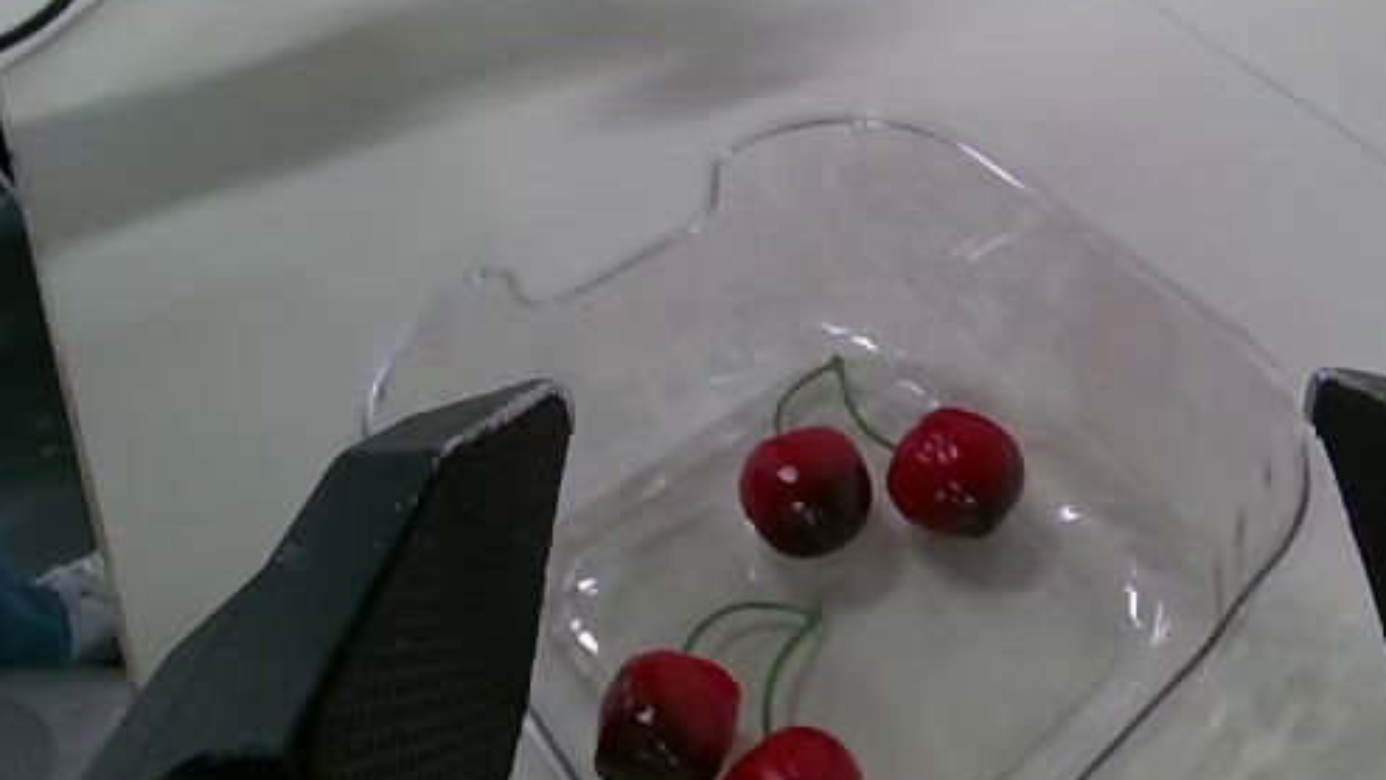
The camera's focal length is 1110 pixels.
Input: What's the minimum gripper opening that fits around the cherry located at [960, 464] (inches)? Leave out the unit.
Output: 1.2
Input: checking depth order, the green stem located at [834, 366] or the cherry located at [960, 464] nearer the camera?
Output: cherry
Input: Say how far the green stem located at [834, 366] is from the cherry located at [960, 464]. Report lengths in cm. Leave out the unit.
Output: 6.1
